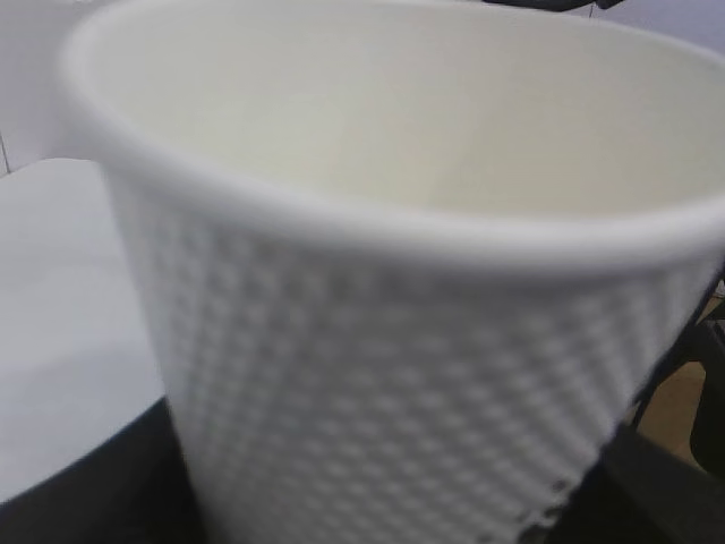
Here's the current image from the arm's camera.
Input: Which object has the greater depth, pixel (73, 194) or pixel (26, 436)?
1) pixel (26, 436)
2) pixel (73, 194)
Output: 2
Input: i need the depth for pixel (9, 166)
1) 37.2 in
2) 24.0 in
3) 89.6 in
4) 57.7 in
Output: 2
Input: Estimate the distance that separates pixel (25, 59) and pixel (26, 436).
1) 8.9 in
2) 16.2 in
Output: 2
Input: Compute the depth of pixel (1, 261) in camera coordinates.
1) 10.7 in
2) 18.5 in
Output: 2
Input: What's the depth of pixel (28, 78) in this frame?
1) 74.7 in
2) 40.9 in
3) 136.6 in
4) 22.3 in
Output: 4
